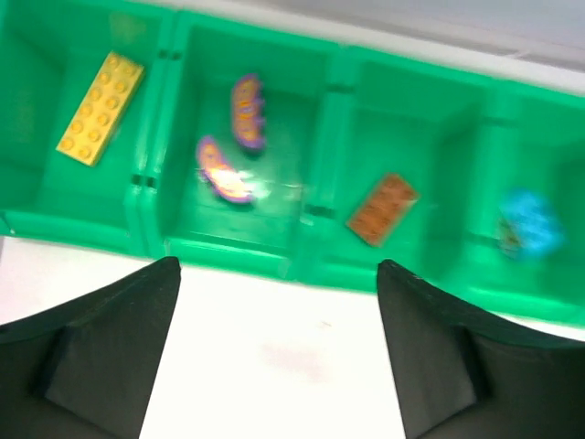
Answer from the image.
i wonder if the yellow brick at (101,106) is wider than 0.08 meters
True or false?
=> False.
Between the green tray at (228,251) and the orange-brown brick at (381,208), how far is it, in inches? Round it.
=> 6
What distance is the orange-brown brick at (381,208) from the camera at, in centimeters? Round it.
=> 32
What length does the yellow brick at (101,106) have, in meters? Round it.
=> 0.10
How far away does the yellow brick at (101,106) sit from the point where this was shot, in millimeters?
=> 300
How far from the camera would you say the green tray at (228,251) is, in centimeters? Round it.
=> 28
